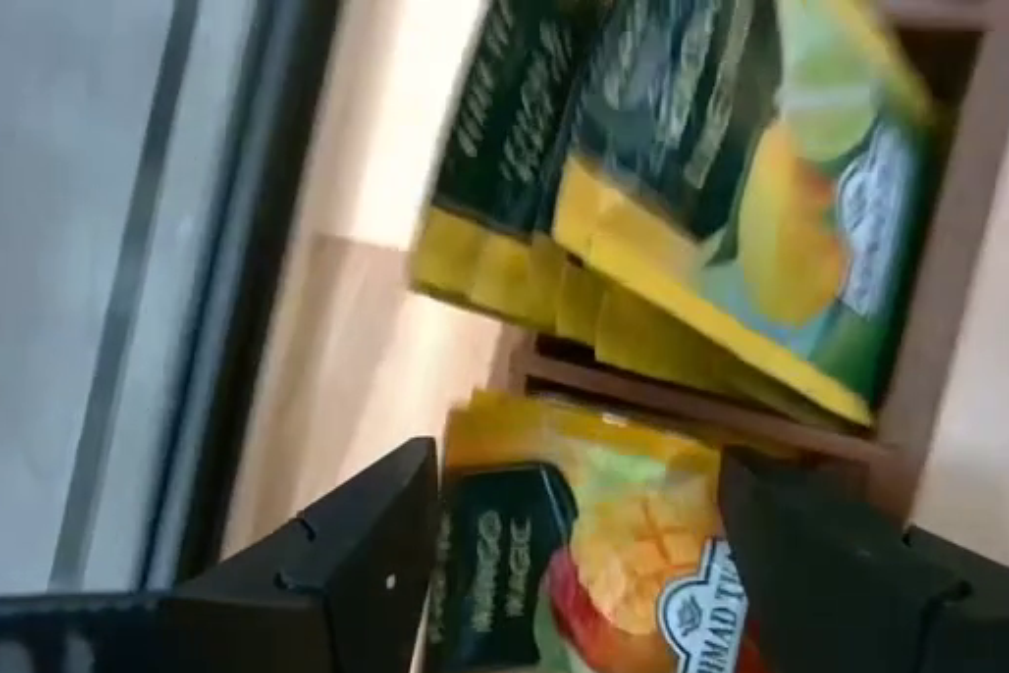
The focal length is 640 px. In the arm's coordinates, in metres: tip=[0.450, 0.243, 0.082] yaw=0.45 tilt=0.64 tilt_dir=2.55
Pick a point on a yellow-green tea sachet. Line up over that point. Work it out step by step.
Yellow-green tea sachet: at (572, 569)
Where the gripper would land: (588, 469)
Gap right in the picture ≈ -0.002 m
Gap up in the picture ≈ -0.017 m
Picture right, in the arm's axes = (cos(yaw), sin(yaw)) = (cos(0.45), sin(0.45)) = (0.900, 0.435)
Picture up, in the arm's axes = (-sin(yaw), cos(yaw)) = (-0.435, 0.900)
Move = gap right * picture right + gap up * picture up = -0.002 * (0.900, 0.435) + (-0.017) * (-0.435, 0.900) = (0.006, -0.016) m
Target = tip + move = (0.450, 0.243) + (0.006, -0.016) = (0.456, 0.227) m
Length of the move = sqrt(0.006^2 + (-0.016)^2) = 0.017 m
Already lined up (within 0.02 m)? 0.017 < 0.02, so yes
